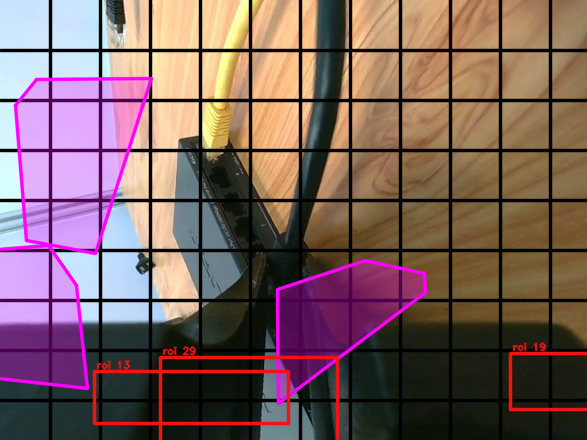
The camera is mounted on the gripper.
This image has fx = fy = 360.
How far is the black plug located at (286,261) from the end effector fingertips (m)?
0.020 m
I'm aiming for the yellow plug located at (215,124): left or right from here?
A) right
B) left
B) left
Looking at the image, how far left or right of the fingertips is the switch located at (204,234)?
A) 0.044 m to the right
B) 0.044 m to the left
B) 0.044 m to the left
